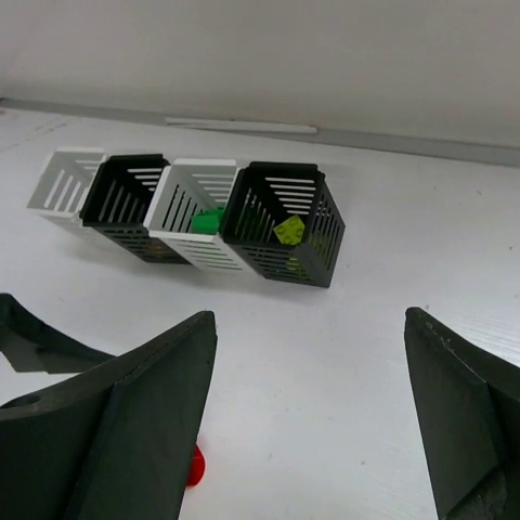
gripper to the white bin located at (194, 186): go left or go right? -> Left.
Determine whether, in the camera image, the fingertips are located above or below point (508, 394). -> Above.
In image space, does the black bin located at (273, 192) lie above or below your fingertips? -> Above.
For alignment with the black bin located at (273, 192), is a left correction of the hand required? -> Yes.
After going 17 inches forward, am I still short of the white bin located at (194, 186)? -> No.
